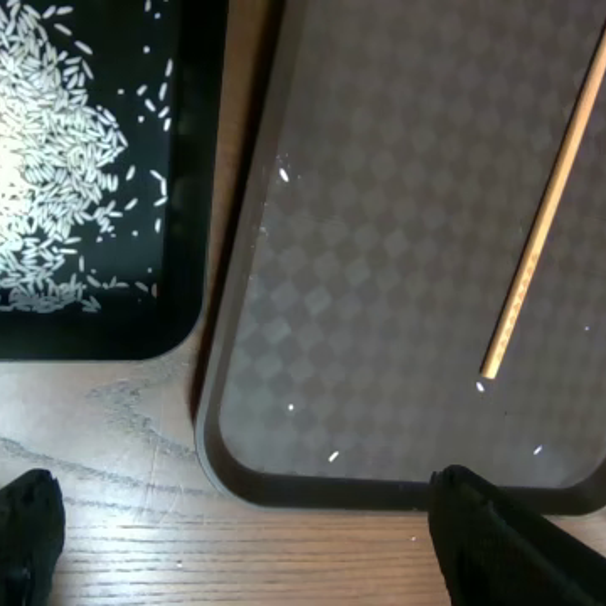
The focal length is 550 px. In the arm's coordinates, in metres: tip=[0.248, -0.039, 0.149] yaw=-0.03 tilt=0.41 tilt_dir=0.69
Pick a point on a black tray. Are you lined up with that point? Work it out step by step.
Black tray: pixel (142, 325)
Spot straight below the gripper: (132, 324)
Offset right in the image ~ 0.005 m
Offset up in the image ~ -0.002 m
Image right, in the arm's axes = (cos(yaw), sin(yaw)) = (cos(-0.03), sin(-0.03)) = (1.000, -0.030)
Image up, in the arm's axes = (-sin(yaw), cos(yaw)) = (0.030, 1.000)
Move = offset right * image right + offset up * image up = 0.005 * (1.000, -0.030) + (-0.002) * (0.030, 1.000) = (0.005, -0.002) m
New position = tip + move = (0.248, -0.039) + (0.005, -0.002) = (0.253, -0.041) m
Length of the move = sqrt(0.005**2 + (-0.002)**2) = 0.005 m
Lined up (within 0.02 m)? 0.005 < 0.02, so yes
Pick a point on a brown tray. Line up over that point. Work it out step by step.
Brown tray: pixel (423, 95)
Spot straight below the gripper: (132, 324)
Offset right in the image ~ 0.140 m
Offset up in the image ~ 0.101 m
Image right, in the arm's axes = (cos(yaw), sin(yaw)) = (cos(-0.03), sin(-0.03)) = (1.000, -0.030)
Image up, in the arm's axes = (-sin(yaw), cos(yaw)) = (0.030, 1.000)
Move = offset right * image right + offset up * image up = 0.140 * (1.000, -0.030) + 0.101 * (0.030, 1.000) = (0.143, 0.097) m
New position = tip + move = (0.248, -0.039) + (0.143, 0.097) = (0.391, 0.058) m
Length of the move = sqrt(0.143**2 + 0.097**2) = 0.173 m
Lined up before moving (within 0.02 m)? 0.173 >= 0.02, so no
